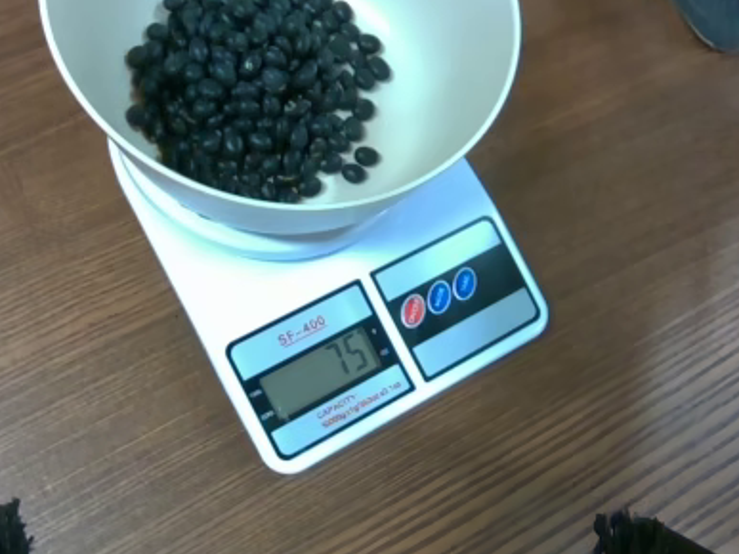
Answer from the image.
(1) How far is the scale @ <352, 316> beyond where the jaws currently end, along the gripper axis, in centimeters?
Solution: 17.9cm
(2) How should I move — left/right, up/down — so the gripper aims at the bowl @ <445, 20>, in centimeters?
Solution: 4.9cm to the right; 7.3cm up
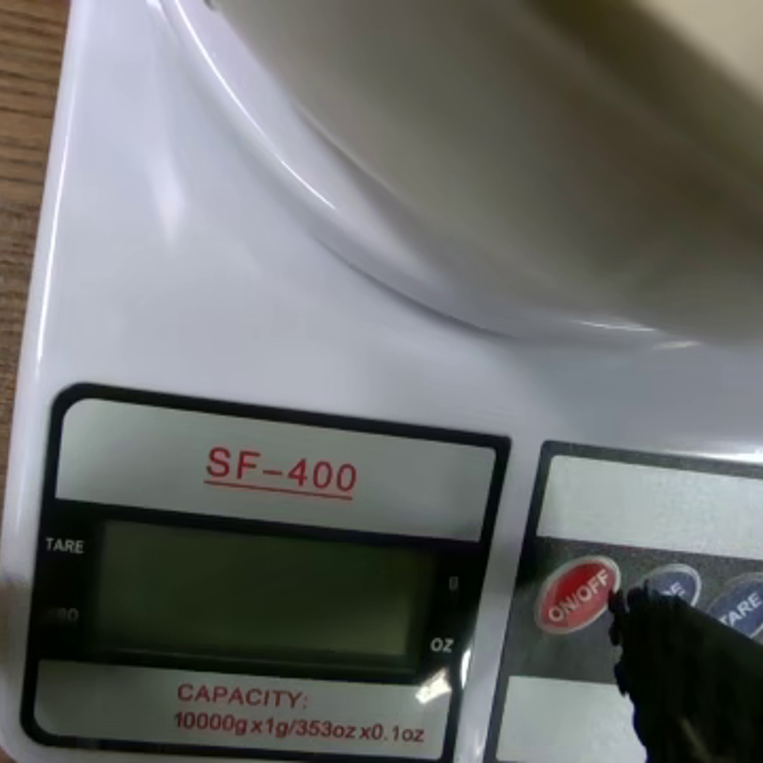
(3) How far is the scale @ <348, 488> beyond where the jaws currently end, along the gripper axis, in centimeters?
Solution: 1.5cm
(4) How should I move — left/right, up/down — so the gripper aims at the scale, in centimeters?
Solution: 0.6cm to the right; 1.3cm up
